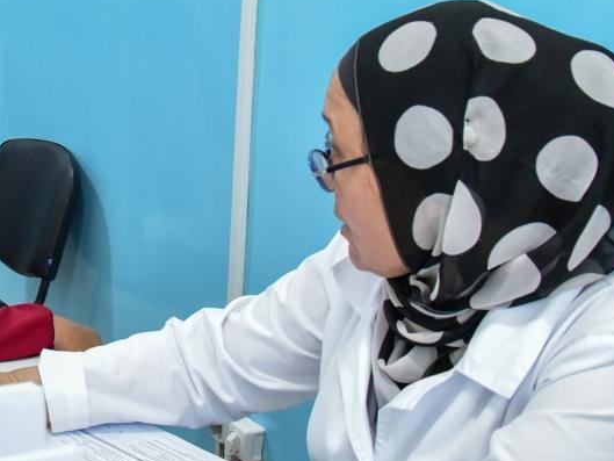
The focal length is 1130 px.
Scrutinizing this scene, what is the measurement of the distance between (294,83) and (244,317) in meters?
0.65

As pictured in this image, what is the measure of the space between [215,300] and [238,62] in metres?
0.49

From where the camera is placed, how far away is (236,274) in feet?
7.34

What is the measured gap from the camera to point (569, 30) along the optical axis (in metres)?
1.60

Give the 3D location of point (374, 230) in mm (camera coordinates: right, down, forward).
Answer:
(69, 0, 1211)

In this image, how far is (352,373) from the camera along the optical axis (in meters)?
1.34

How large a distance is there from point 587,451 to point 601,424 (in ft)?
0.10

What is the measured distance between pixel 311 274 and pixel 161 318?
103 cm

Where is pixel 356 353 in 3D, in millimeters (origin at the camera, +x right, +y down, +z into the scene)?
(58, 145, 1350)

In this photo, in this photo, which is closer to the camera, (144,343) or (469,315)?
(469,315)

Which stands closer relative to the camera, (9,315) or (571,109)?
(571,109)

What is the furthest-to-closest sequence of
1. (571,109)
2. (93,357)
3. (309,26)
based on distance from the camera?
(309,26) > (93,357) > (571,109)

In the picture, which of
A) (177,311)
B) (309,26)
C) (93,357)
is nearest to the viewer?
(93,357)

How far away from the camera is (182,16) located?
2.37m

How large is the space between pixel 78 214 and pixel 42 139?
0.76ft

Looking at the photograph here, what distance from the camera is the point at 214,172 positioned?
2309mm

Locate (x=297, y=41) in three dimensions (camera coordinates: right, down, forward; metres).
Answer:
(-0.02, -0.34, 2.07)

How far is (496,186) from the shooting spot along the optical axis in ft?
3.76

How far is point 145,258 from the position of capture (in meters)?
2.54

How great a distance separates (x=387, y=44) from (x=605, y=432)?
0.43 metres

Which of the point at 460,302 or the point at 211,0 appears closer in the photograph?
the point at 460,302

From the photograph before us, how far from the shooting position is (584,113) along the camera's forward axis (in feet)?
3.73

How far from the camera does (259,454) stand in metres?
2.23
